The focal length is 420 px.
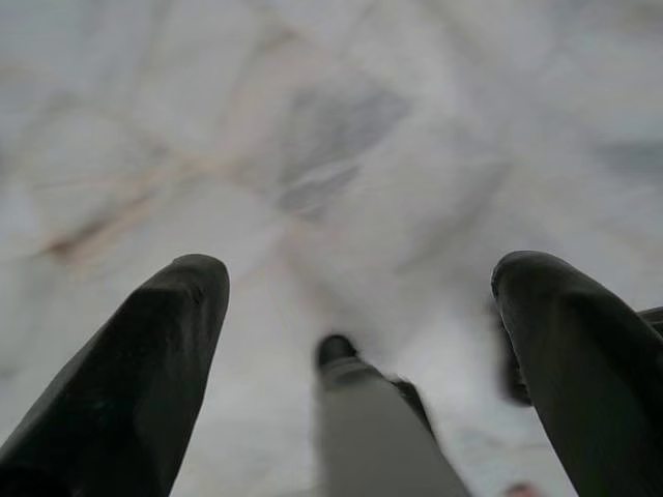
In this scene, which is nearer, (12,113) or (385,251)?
(385,251)

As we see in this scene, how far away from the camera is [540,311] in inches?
3.21

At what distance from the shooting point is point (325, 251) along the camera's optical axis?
631 mm

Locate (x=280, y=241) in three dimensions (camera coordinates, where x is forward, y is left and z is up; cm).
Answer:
(63.0, 8.5, 1.0)

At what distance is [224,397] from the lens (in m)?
0.625

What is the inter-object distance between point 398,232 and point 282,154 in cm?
21.0

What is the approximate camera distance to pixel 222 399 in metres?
0.625

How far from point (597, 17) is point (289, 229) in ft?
2.566

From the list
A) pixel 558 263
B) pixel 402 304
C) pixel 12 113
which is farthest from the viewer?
pixel 12 113

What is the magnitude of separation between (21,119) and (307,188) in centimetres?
61.5

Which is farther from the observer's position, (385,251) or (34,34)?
(34,34)

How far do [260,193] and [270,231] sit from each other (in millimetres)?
60

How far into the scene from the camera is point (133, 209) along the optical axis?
25.78 inches

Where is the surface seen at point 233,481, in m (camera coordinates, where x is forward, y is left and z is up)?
(0.623, 0.155, -0.349)

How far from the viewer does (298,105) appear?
63.6 cm

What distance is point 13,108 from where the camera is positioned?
815mm

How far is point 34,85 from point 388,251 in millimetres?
776

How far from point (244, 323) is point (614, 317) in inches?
23.59

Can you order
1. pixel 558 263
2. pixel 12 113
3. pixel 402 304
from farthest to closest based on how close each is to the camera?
pixel 12 113, pixel 402 304, pixel 558 263

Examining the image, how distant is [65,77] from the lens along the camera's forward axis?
0.819 metres

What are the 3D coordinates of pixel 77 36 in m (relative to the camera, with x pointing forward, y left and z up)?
(0.830, 0.519, 0.423)

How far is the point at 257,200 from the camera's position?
2.072 ft

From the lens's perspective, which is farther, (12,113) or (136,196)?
(12,113)
